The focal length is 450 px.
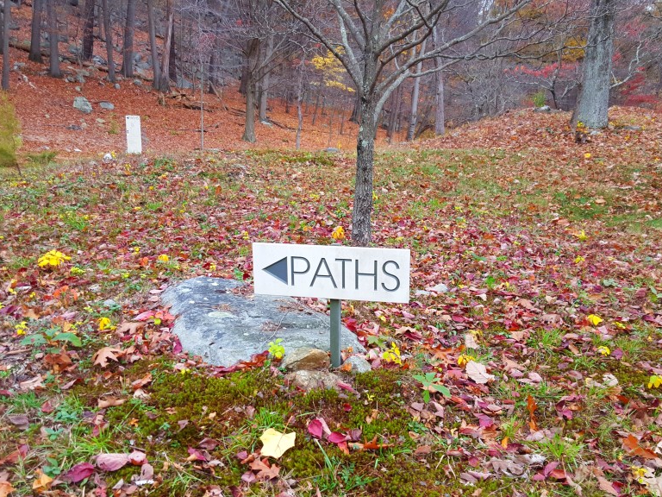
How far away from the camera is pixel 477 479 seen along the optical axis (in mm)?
2329

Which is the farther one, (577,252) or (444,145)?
(444,145)

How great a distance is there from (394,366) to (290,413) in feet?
2.98

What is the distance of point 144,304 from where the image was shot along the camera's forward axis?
4.07 m

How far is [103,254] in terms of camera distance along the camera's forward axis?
224 inches

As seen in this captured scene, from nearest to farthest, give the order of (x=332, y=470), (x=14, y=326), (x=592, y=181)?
(x=332, y=470), (x=14, y=326), (x=592, y=181)

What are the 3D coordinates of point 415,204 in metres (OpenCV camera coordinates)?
(1.66, -0.86, 8.59)

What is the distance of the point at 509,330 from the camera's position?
13.2 ft

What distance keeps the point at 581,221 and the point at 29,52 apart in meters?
31.8

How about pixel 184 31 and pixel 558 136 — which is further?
pixel 184 31

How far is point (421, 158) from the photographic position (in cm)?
1226

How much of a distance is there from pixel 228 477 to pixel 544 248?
5.57 metres

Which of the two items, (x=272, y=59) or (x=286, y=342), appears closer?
(x=286, y=342)

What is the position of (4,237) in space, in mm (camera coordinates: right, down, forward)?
(-4345, -145, 6221)

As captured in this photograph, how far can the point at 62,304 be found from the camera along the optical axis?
403 cm

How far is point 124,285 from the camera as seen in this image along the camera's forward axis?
15.0 feet

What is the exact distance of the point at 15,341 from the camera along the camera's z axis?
3.40m

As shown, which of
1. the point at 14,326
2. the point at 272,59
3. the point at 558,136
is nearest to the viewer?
the point at 14,326

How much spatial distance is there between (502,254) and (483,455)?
13.1ft

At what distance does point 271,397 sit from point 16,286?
3324 mm

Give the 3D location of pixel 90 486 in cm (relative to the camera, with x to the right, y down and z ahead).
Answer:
(-113, 112, 218)

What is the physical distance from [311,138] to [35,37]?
651 inches

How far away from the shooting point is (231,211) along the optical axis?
7576 mm
